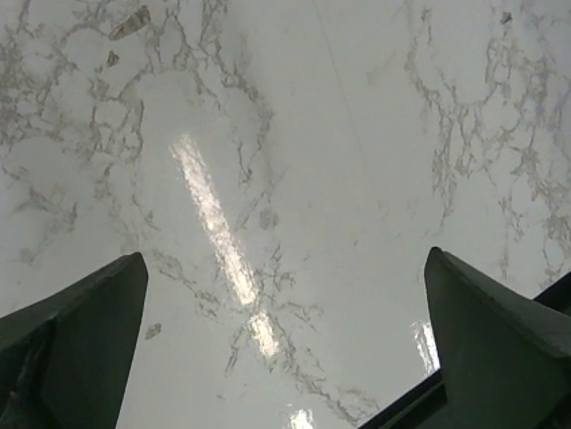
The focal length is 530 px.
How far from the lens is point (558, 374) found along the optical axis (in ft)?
0.249

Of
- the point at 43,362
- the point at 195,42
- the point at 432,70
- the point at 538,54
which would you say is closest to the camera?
the point at 43,362

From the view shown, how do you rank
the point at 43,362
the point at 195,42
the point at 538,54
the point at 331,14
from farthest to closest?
the point at 538,54 > the point at 331,14 > the point at 195,42 > the point at 43,362

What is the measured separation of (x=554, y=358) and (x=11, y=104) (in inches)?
10.19

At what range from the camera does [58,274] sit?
0.899ft

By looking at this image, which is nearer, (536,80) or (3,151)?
(3,151)

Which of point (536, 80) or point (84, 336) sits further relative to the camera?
point (536, 80)

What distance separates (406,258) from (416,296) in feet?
0.102

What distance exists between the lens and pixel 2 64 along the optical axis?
0.823 ft

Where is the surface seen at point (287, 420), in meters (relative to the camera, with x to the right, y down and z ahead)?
(0.001, 0.134, 0.348)

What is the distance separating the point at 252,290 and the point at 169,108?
119mm

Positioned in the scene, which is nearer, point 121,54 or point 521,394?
point 521,394

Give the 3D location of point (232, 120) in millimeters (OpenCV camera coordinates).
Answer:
(-31, -55, 307)

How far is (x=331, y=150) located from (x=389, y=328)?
0.136m

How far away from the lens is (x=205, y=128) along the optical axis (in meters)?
0.300

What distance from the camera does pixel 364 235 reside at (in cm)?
35.9

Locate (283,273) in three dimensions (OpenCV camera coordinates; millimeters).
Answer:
(-1, 37, 334)

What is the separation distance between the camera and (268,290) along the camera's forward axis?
0.331 meters

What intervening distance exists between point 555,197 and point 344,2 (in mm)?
255

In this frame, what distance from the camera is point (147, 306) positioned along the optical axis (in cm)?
29.7

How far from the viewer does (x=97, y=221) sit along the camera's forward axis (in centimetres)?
28.0

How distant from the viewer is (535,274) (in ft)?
1.461

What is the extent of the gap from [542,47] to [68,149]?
0.366 meters
